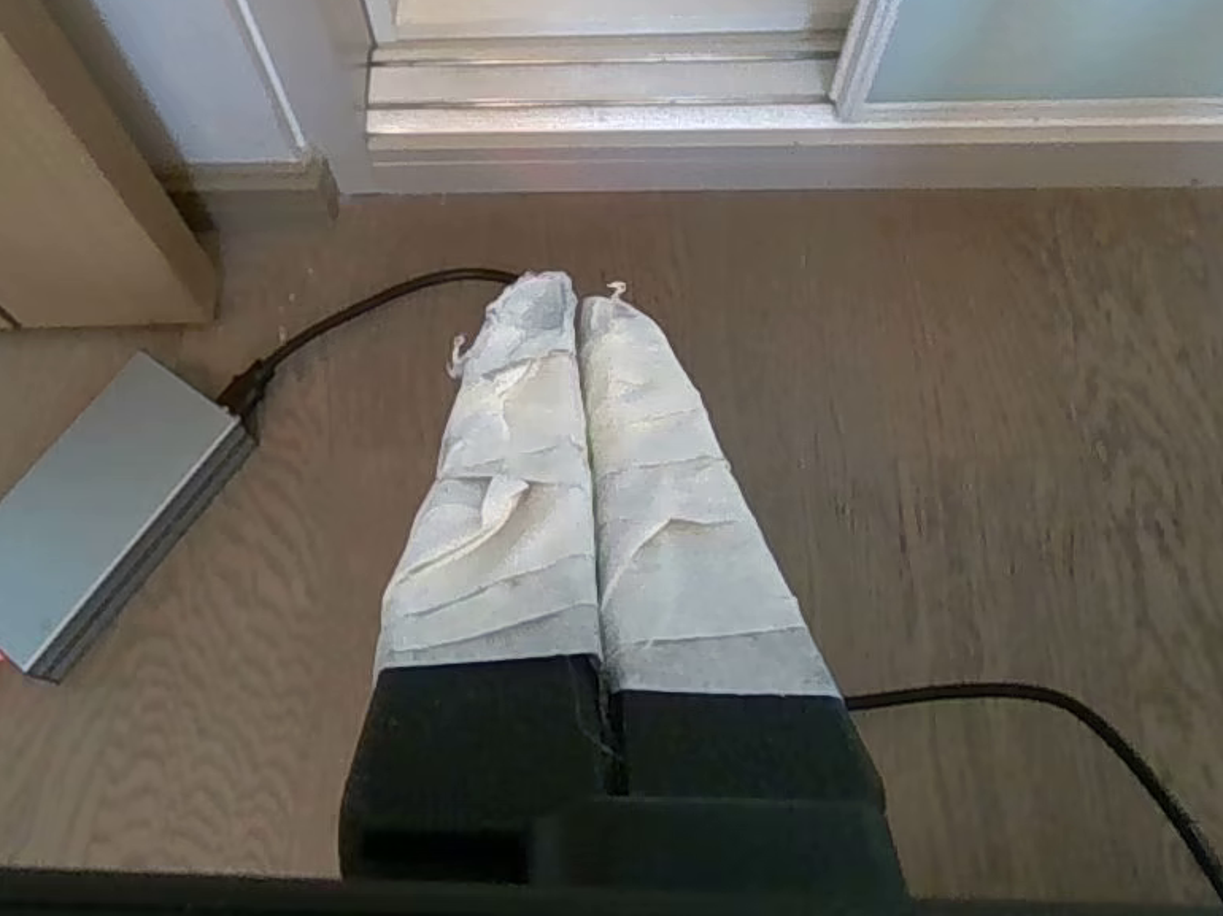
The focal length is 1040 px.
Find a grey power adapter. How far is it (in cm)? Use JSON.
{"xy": [75, 537], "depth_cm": 68.4}
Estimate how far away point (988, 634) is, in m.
0.674
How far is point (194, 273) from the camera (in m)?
0.748
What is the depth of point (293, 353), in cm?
79.8
